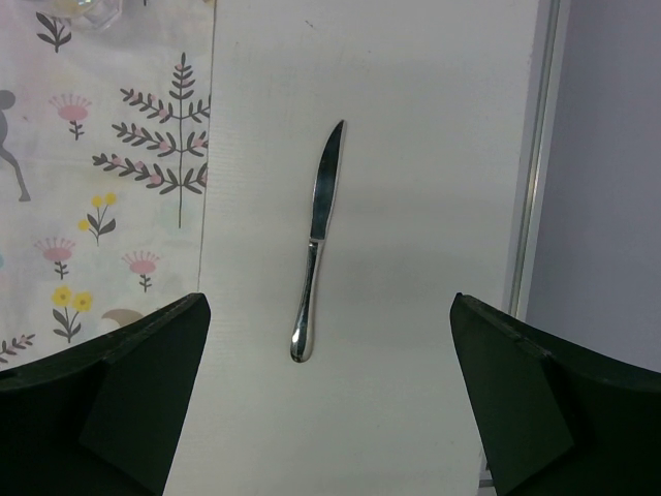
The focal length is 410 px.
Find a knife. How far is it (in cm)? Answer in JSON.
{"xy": [317, 243], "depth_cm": 30.9}
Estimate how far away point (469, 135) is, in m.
0.32
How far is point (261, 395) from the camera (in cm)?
31.9
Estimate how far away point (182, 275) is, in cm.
29.5
